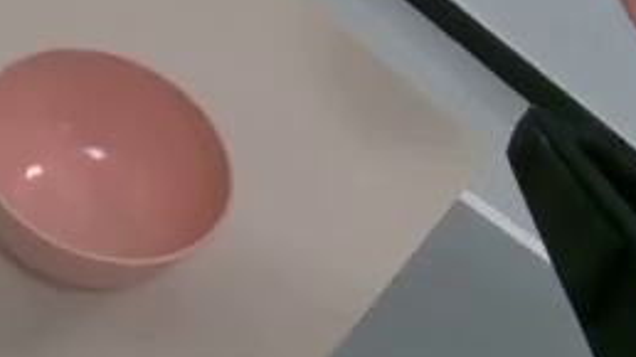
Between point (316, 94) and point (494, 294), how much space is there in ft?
0.819

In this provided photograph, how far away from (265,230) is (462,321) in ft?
1.031

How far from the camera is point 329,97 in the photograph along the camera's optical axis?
67.8 cm

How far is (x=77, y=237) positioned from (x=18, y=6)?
0.722 feet

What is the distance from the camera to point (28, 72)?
453 millimetres

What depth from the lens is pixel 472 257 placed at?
74.9 cm

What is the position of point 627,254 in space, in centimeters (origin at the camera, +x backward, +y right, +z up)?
(-10.6, 3.6, -0.9)

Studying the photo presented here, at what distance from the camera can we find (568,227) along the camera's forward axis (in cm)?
11.8

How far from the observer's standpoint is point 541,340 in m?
0.781

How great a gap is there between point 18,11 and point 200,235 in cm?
26.3

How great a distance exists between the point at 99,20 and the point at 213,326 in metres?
0.272

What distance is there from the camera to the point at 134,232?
0.476 m

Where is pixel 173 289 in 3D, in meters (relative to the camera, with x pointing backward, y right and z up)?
(-0.480, -0.087, -0.067)

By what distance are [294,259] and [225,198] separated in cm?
11.4

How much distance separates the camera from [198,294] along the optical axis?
486 millimetres

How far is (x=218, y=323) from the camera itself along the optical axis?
1.573ft

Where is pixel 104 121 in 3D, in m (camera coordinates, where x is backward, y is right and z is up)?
(-0.488, -0.133, 0.035)

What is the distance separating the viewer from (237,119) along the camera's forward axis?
60.7 centimetres
